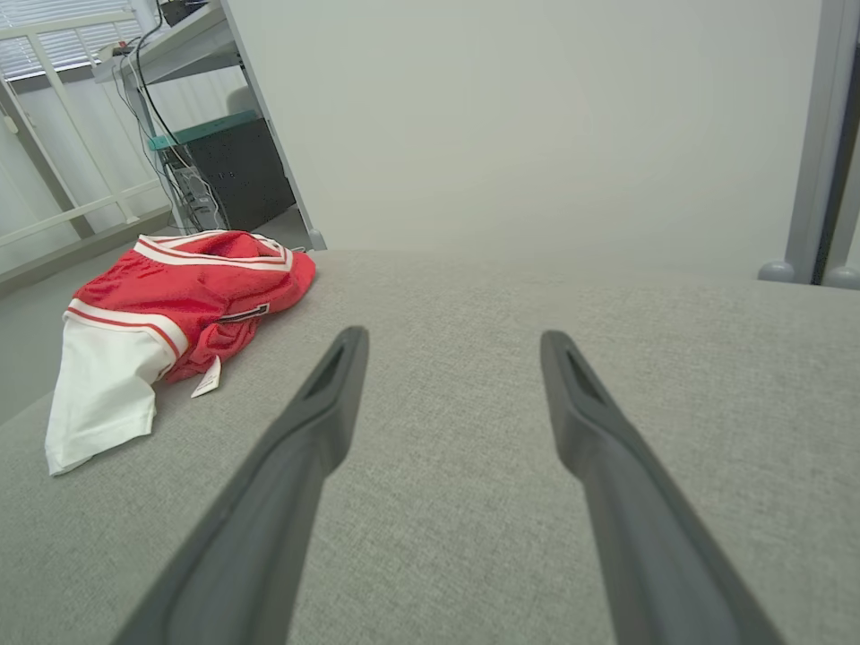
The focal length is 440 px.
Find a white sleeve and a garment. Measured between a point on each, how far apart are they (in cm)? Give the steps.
White sleeve: pixel (114, 361), depth ≈ 30.7 cm
Garment: pixel (165, 314), depth ≈ 33.1 cm
Difference across the image ≈ 4.0 cm
Depth difference = 33.1 − 30.7 = 2.4 cm
Total distance = √(difference across the image² + depth difference²) = √(4.0² + 2.4²) = 4.7 cm
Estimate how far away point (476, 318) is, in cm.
34.4
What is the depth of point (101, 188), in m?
2.54
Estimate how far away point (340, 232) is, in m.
1.06
